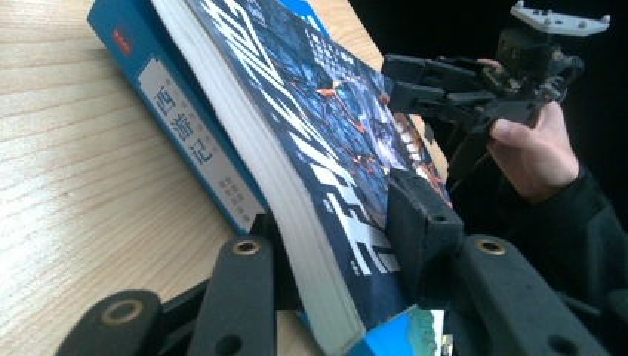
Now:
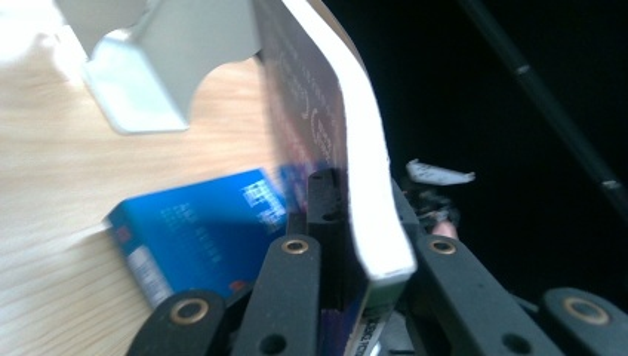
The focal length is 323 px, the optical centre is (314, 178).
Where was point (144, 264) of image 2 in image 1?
[163, 90]
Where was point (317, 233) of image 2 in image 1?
on the gripper
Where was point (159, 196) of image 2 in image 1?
out of view
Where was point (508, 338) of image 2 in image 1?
on the gripper
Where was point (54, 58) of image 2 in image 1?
out of view
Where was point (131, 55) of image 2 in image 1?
out of view
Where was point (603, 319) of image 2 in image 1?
on the gripper
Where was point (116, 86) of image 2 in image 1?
out of view
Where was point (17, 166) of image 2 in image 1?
out of view
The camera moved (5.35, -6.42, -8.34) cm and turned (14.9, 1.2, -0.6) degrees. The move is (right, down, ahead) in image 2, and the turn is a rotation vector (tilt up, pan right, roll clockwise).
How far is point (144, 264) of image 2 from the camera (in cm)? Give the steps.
Same point in image 1: (163, 90)
Lens distortion: small
With the camera's turn undone = (163, 90) rotated by (-14.9, -1.2, 0.6) degrees = (161, 174)
Parallax in y = 174 - 264 = -90 px
Pixels from centre = 174 - 178 = -4 px
Depth = (focal length * move down - pixels from centre * move ahead) / parallax = (323 * (-6.42) - (-4) * (-8.34)) / (-90) = (-2073.66 - 33.36) / (-90) = -2107.02 / (-90) = 23.4 cm
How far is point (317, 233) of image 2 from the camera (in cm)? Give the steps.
Same point in image 1: it moves with the camera, so can't triangulate
Estimated depth ≈ 8.1 cm
